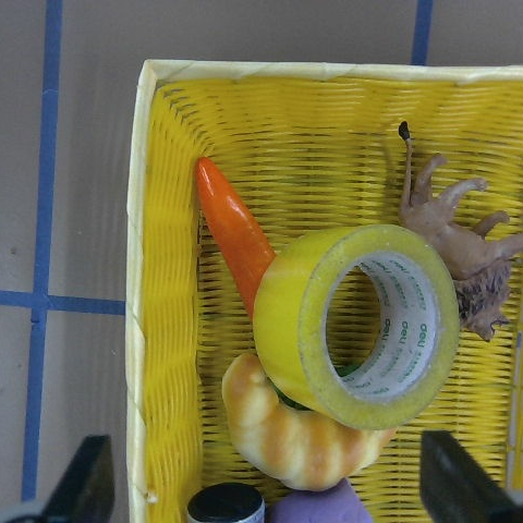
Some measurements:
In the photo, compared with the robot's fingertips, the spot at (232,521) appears lower.
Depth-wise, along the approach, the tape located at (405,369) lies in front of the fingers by 133mm.
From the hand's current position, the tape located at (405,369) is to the right.
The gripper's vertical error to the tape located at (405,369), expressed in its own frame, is 20mm down.
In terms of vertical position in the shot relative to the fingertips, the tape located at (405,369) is further up.
